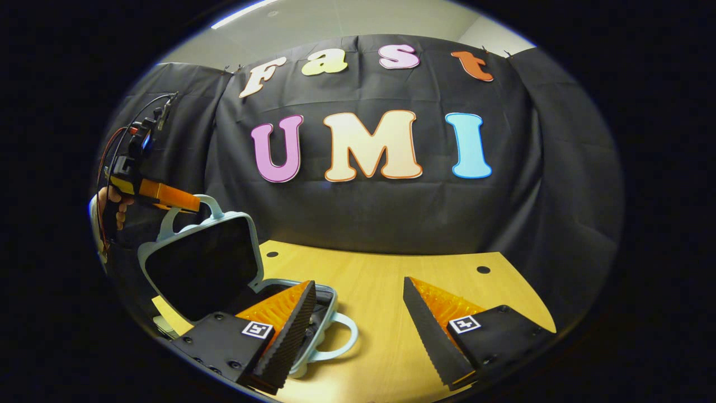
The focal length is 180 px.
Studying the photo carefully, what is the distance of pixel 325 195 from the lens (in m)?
0.70

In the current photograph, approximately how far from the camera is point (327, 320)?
29.5cm

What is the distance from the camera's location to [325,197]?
0.71m

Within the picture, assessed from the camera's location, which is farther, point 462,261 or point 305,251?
point 305,251

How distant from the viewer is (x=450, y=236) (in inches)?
25.80

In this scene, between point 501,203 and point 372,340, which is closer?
point 372,340

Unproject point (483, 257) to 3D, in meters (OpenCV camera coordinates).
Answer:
(0.545, 0.252, 0.601)

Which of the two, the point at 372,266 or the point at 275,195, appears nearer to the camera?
the point at 372,266

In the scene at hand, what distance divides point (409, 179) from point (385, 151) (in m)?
0.15

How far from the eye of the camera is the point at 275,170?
0.70m

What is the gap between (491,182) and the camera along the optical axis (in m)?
0.57

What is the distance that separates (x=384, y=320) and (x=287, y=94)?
1047mm

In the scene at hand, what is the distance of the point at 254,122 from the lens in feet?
2.21

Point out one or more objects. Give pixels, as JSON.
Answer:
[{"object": "small pale blue hard-shell suitcase", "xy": [201, 268]}]

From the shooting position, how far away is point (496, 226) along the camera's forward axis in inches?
23.62

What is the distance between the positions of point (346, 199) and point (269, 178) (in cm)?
37.0

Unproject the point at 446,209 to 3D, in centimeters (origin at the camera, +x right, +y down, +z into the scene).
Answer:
(34.4, 1.3, 63.1)

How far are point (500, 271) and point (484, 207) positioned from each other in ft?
1.00
